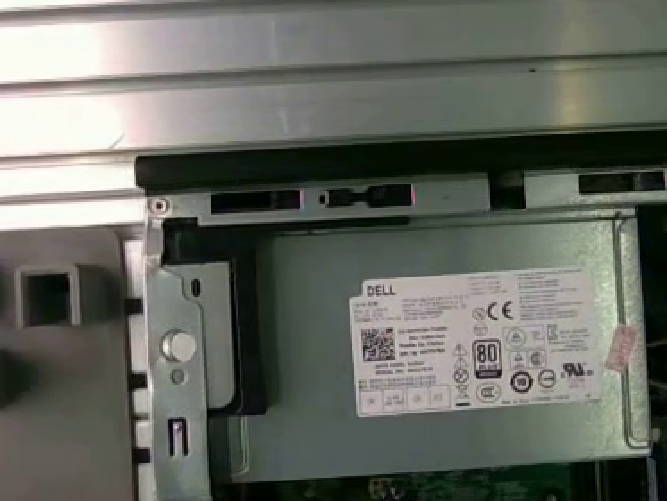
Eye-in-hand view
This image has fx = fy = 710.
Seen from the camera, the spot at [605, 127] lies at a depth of 0.386 metres.
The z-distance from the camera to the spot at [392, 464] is 0.220 metres.
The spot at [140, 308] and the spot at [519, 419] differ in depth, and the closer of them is the spot at [519, 419].
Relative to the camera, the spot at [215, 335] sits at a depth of 0.208 metres.
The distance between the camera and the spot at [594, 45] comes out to 0.388 metres.
